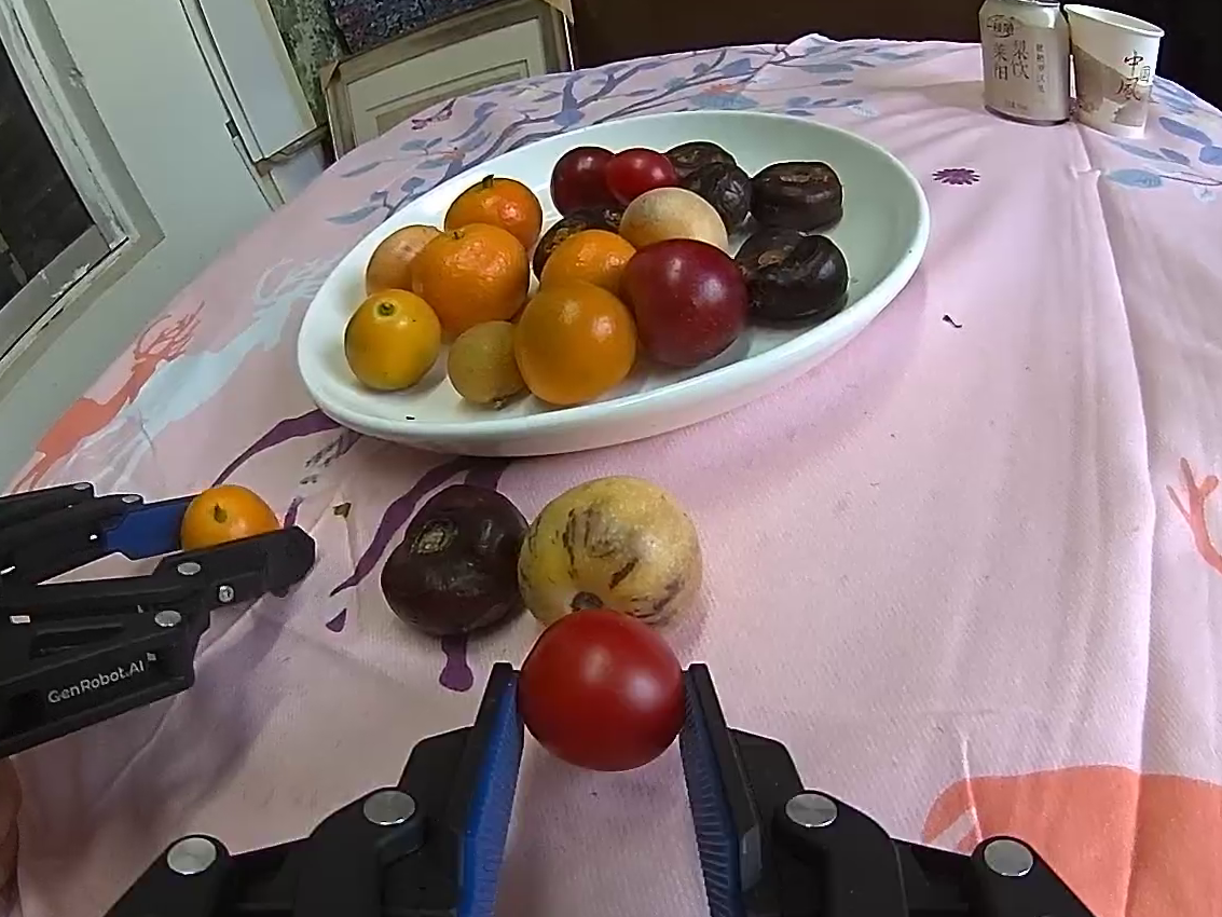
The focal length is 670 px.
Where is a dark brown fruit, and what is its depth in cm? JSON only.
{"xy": [793, 192], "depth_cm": 23.6}
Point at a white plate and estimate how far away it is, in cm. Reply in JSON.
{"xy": [882, 231], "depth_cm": 21.1}
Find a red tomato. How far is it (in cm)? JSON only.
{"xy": [601, 684], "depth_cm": 10.8}
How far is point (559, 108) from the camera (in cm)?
51.5
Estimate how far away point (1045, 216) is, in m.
0.234
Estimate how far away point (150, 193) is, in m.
1.021
